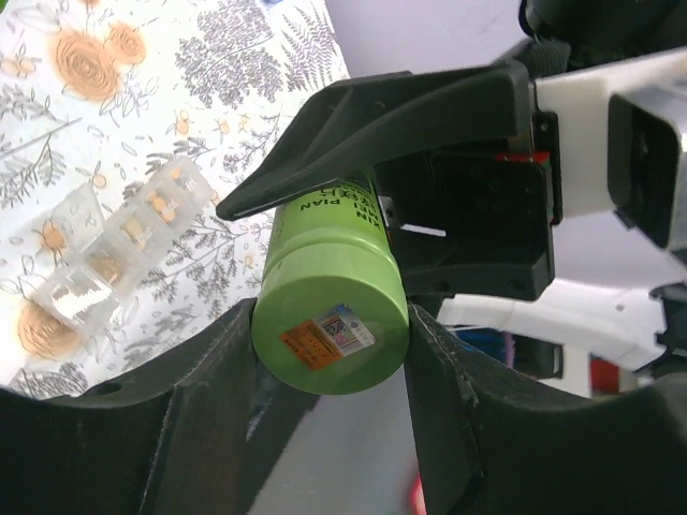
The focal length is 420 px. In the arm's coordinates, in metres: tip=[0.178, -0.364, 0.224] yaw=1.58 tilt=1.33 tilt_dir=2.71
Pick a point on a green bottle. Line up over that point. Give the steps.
Green bottle: at (330, 315)
Spot straight below the gripper: (42, 322)
Error right in the image ≈ -0.023 m, ignoring height (the point only appears right of the landing spot because of the viewpoint)
Error up in the image ≈ -0.003 m
Image right, in the arm's axes = (cos(yaw), sin(yaw)) = (cos(1.58), sin(1.58)) = (-0.009, 1.000)
Image up, in the arm's axes = (-sin(yaw), cos(yaw)) = (-1.000, -0.009)
Move = error right × image right + error up × image up = -0.023 × (-0.009, 1.000) + (-0.003) × (-1.000, -0.009) = (0.003, -0.023) m
Goal = tip + move = (0.178, -0.364) + (0.003, -0.023) = (0.181, -0.387) m
Length of the move = √(0.003² + (-0.023)²) = 0.023 m
Lined up before the move (within 0.02 m)? 0.023 ≥ 0.02, so no
